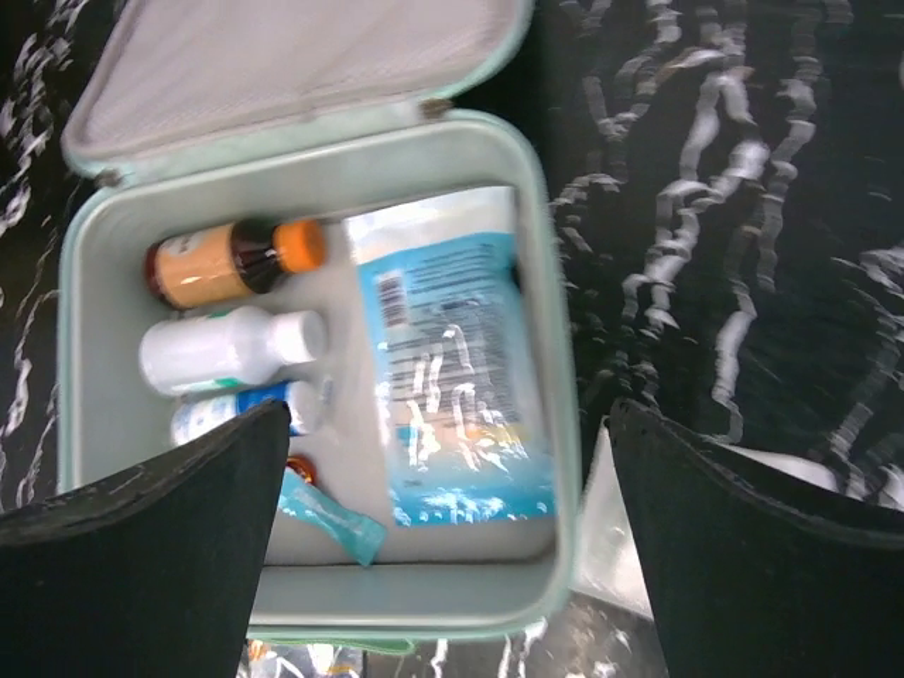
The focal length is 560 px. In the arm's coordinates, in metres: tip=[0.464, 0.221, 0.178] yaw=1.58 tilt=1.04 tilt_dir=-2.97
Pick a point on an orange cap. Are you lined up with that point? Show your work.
Orange cap: at (300, 240)
Spot straight below the gripper: (532, 422)
Offset right in the picture ≈ -0.119 m
Offset up in the picture ≈ 0.099 m
Picture right, in the arm's axes = (cos(yaw), sin(yaw)) = (cos(1.58), sin(1.58)) = (-0.009, 1.000)
Picture up, in the arm's axes = (-sin(yaw), cos(yaw)) = (-1.000, -0.009)
Move = offset right · picture right + offset up · picture up = -0.119 · (-0.009, 1.000) + 0.099 · (-1.000, -0.009) = (-0.098, -0.120) m
Goal = tip + move = (0.464, 0.221) + (-0.098, -0.120) = (0.366, 0.101) m
Length of the move = √((-0.098)² + (-0.120)²) = 0.155 m
Lined up (within 0.02 m)? 0.155 ≥ 0.02, so no
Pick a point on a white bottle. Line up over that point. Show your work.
White bottle: at (230, 349)
Spot straight below the gripper: (532, 422)
Offset right in the picture ≈ -0.158 m
Offset up in the picture ≈ 0.040 m
Picture right, in the arm's axes = (cos(yaw), sin(yaw)) = (cos(1.58), sin(1.58)) = (-0.009, 1.000)
Picture up, in the arm's axes = (-sin(yaw), cos(yaw)) = (-1.000, -0.009)
Move = offset right · picture right + offset up · picture up = -0.158 · (-0.009, 1.000) + 0.040 · (-1.000, -0.009) = (-0.039, -0.158) m
Goal = tip + move = (0.464, 0.221) + (-0.039, -0.158) = (0.425, 0.063) m
Length of the move = √((-0.039)² + (-0.158)²) = 0.163 m
Lined up before moving (within 0.02 m)? 0.163 ≥ 0.02, so no
